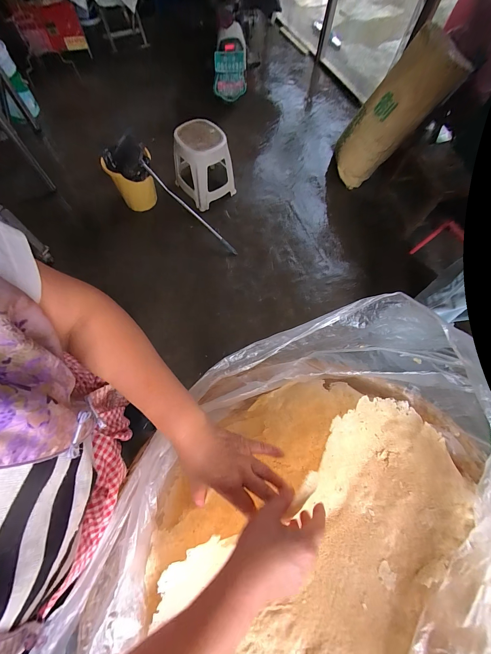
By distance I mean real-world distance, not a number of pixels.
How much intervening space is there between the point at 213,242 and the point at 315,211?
2.146ft

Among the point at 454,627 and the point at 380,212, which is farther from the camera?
the point at 380,212

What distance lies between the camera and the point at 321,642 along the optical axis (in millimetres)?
389

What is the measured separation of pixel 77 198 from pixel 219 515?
6.751 feet

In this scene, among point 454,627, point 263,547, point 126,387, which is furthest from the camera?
point 454,627

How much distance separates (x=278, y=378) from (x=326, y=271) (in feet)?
3.907

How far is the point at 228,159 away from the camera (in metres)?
1.420

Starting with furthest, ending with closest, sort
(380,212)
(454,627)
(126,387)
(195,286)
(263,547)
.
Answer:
(380,212), (195,286), (454,627), (126,387), (263,547)

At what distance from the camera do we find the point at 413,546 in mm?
433

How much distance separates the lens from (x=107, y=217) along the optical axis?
6.114 feet

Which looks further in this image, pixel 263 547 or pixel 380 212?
pixel 380 212

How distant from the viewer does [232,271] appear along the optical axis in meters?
1.486

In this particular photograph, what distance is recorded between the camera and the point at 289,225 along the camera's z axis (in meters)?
1.593

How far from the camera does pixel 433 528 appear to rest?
44.1cm

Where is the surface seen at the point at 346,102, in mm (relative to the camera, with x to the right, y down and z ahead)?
(680, -1518, 1822)

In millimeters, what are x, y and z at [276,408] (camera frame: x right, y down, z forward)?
(53, 142, 469)

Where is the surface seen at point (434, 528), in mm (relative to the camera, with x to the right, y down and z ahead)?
(309, 330, 441)

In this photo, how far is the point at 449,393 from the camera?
0.457 meters

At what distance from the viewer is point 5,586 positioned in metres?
0.190

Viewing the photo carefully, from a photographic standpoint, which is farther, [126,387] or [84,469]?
[126,387]

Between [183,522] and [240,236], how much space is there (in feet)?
5.208

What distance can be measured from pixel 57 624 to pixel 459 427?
649 mm

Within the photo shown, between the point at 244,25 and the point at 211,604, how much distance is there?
7.817 feet
